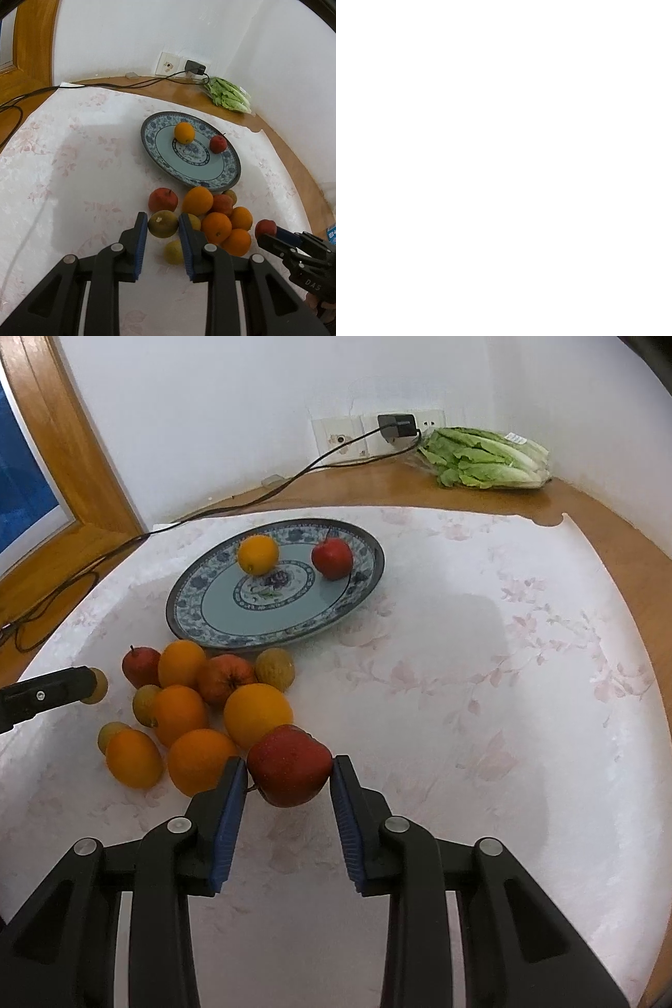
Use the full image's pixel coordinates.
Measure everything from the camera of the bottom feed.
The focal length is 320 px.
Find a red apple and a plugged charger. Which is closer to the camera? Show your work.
Red apple: pixel (290, 773), depth ~ 10.5 cm
Plugged charger: pixel (398, 427), depth ~ 35.8 cm
Depths: 10.5 < 35.8
Closer: red apple
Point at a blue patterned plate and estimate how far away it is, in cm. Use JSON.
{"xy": [197, 618], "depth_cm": 23.9}
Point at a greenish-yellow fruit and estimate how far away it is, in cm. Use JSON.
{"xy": [99, 686], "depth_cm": 17.0}
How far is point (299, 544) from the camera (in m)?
0.278
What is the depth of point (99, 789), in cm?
17.1
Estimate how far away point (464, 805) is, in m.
0.120
